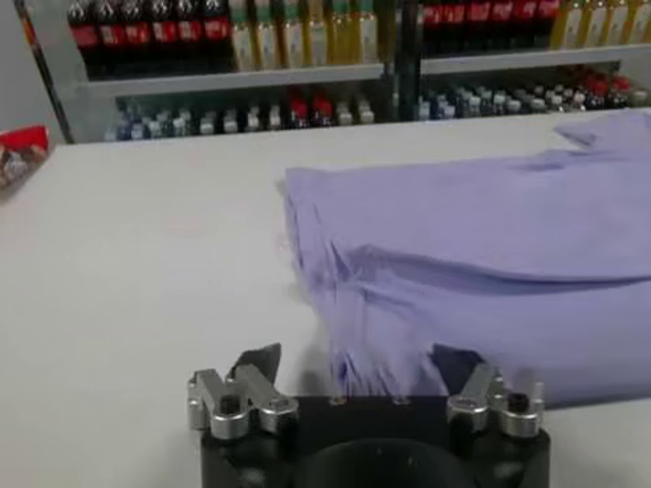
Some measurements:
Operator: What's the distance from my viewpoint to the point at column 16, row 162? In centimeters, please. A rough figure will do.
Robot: 48
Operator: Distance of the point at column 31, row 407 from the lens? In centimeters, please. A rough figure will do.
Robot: 23
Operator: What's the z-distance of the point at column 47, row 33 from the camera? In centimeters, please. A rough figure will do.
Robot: 111
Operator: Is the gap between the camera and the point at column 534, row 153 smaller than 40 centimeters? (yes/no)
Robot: no
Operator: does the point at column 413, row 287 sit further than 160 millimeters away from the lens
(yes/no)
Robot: yes
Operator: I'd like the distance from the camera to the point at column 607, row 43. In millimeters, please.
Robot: 1313
